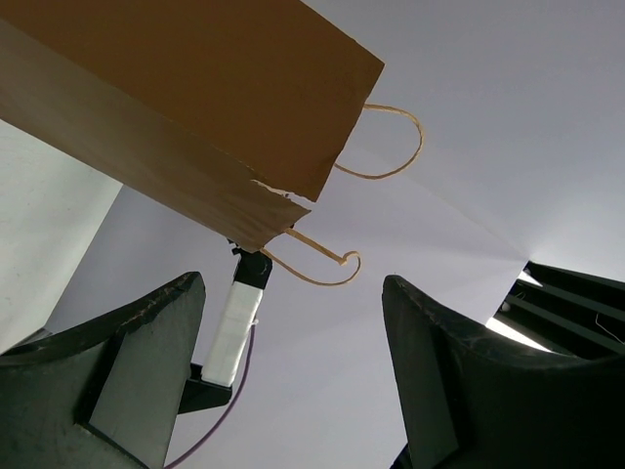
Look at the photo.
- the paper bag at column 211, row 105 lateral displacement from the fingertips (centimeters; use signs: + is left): 4.2
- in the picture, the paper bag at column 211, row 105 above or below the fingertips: above
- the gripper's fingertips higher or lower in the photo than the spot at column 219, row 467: higher
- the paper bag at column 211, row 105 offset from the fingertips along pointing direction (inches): 3.6
